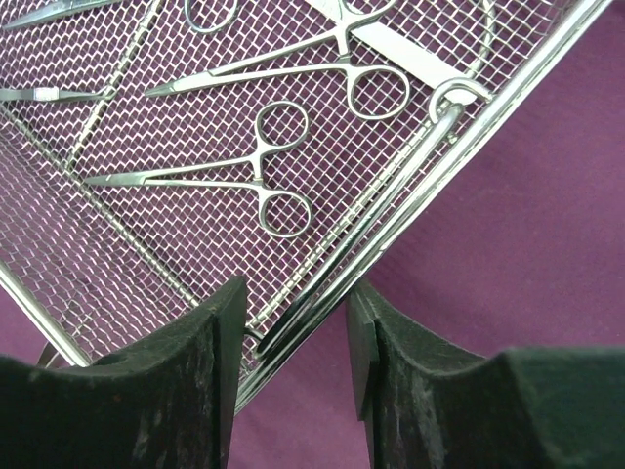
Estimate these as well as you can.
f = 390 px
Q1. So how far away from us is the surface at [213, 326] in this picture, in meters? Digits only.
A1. 0.099

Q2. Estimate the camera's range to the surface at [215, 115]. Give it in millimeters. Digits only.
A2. 199

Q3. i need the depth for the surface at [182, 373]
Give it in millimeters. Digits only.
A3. 74

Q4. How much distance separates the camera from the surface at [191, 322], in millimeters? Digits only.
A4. 97

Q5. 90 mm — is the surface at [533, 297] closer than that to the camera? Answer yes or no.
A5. no

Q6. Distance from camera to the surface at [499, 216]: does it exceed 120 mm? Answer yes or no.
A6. yes

